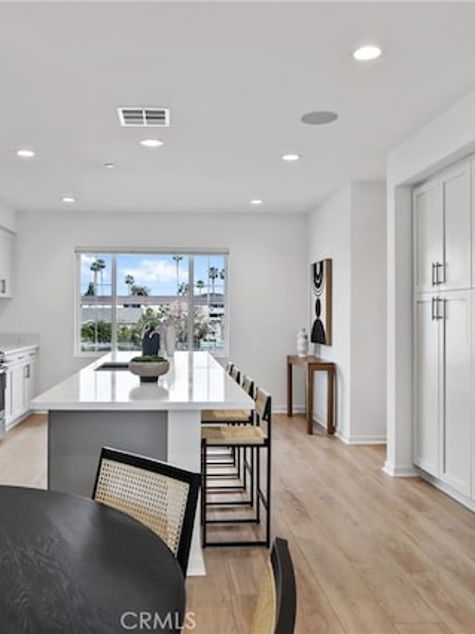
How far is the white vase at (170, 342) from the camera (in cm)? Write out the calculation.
Edges: (169, 320), (169, 359)
Actual span ≈ 31.2 cm
Span in the image = 359 - 320 = 39 px
Focal length ≈ 560 px
Depth = focal length × actual span / span in the image = 560 × 31.2 / 39 = 448.0 cm
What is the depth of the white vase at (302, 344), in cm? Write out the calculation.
Edges: (302, 327), (302, 357)
Actual span ≈ 35.9 cm
Span in the image = 357 - 327 = 30 px
Depth = focal length × actual span / span in the image = 560 × 35.9 / 30 = 670.1 cm
